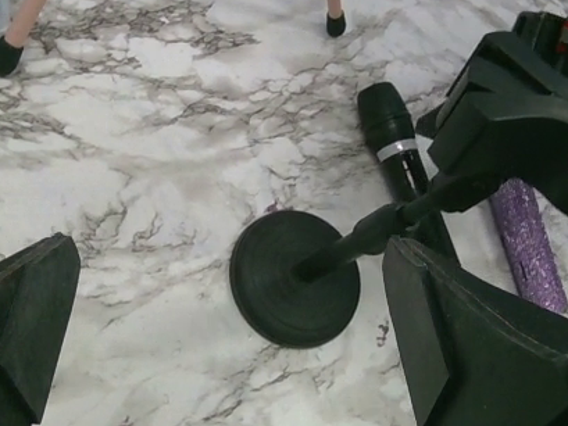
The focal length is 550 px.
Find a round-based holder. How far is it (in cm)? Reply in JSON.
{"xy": [295, 314], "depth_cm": 41.1}
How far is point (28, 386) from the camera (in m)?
0.120
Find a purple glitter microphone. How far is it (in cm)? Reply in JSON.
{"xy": [514, 207], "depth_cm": 52.6}
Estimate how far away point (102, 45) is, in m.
0.454
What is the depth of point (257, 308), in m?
0.403
